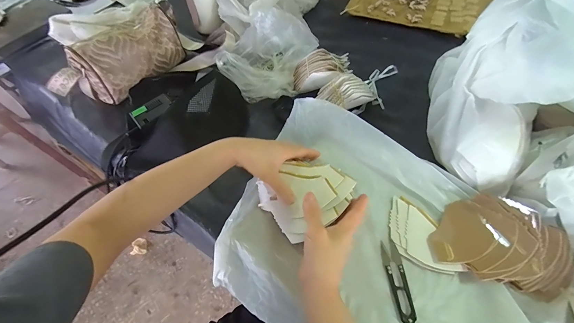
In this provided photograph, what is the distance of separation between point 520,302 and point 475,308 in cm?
6.3

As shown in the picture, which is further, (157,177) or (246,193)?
(246,193)

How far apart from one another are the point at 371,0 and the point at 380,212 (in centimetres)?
64.4

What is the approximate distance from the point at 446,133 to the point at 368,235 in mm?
216

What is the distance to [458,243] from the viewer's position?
1.231 ft

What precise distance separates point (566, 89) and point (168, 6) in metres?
0.781

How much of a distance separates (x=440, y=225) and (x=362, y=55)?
47.1 centimetres

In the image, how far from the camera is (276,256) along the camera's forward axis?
15.21 inches

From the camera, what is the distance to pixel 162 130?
1.616 feet

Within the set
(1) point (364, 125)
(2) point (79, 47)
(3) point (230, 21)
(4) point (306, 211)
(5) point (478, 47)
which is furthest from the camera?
(3) point (230, 21)

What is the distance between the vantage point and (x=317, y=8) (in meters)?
0.816

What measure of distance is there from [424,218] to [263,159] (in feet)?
0.837

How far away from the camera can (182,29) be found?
0.896 m

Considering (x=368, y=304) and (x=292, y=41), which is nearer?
(x=368, y=304)

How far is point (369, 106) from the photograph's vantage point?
584 millimetres

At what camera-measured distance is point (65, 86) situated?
55.5 centimetres

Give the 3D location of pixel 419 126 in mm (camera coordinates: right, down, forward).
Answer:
(279, -74, 571)

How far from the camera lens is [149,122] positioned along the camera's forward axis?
0.490 metres

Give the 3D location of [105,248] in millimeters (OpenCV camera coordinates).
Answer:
(-224, 107, 333)

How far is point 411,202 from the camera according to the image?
423 millimetres

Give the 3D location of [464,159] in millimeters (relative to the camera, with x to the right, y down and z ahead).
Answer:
(275, -3, 422)

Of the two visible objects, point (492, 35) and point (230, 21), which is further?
point (230, 21)

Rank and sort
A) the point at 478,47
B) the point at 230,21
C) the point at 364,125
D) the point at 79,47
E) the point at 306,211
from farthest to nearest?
1. the point at 230,21
2. the point at 79,47
3. the point at 364,125
4. the point at 478,47
5. the point at 306,211
